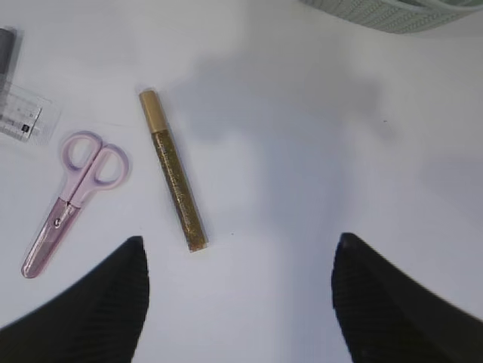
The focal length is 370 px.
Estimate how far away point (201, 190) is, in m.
0.30
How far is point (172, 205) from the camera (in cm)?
29.7
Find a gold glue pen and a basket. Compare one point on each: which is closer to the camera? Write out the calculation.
Gold glue pen: at (163, 143), depth ≈ 28.4 cm
Basket: at (398, 17), depth ≈ 24.0 cm
Comparison: 24.0 < 28.4
Closer: basket
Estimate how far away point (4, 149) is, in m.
0.29
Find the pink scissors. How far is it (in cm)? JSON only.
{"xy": [83, 181], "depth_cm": 29.3}
